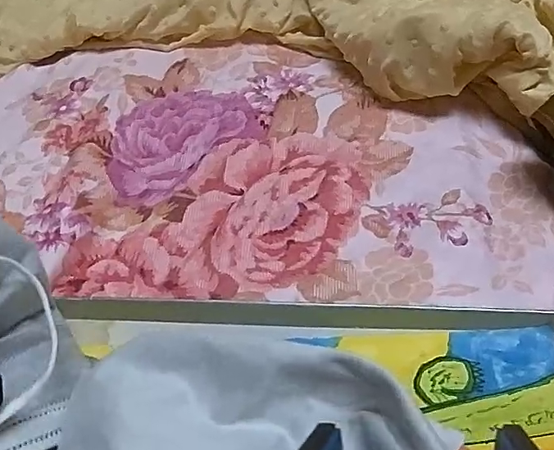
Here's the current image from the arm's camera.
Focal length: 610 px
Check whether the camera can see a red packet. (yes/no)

no

